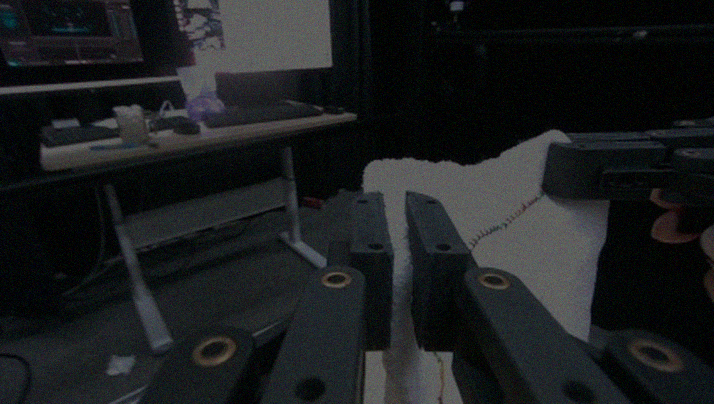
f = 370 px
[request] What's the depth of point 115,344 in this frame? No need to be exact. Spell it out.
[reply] one hundred thirty-four centimetres
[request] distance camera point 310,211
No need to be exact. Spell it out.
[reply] two hundred thirty-eight centimetres
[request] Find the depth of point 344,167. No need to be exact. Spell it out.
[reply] two hundred fifty-nine centimetres
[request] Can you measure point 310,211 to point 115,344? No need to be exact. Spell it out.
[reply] one hundred twenty-nine centimetres
